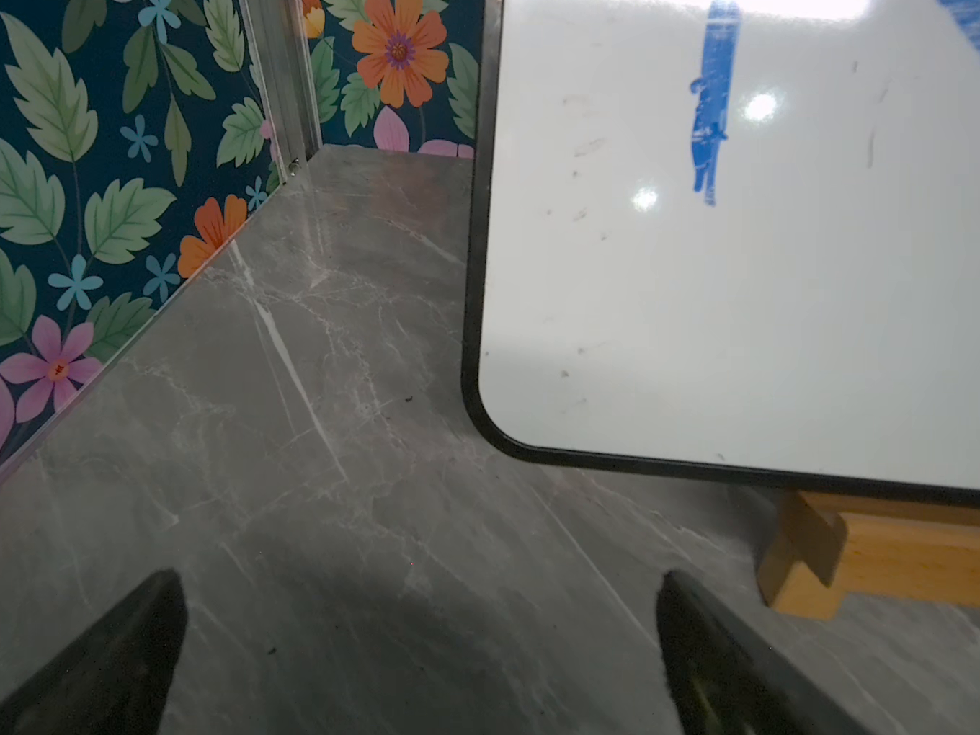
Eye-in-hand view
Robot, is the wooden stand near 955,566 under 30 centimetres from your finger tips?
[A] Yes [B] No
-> A
